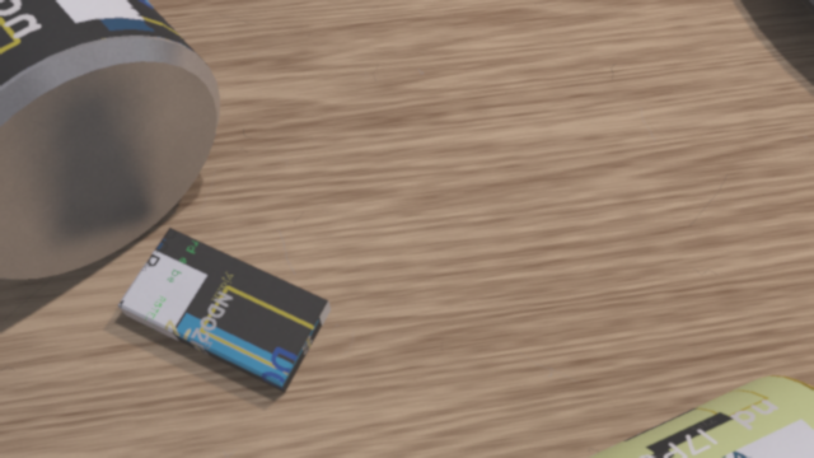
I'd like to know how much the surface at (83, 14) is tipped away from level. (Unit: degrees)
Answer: 26°
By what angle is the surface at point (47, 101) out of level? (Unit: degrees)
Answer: 90°
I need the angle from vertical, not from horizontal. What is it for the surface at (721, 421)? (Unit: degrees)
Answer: 36°
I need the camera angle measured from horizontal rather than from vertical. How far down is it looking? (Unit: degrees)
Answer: 65°
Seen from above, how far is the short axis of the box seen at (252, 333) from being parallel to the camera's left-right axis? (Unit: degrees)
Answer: 64°
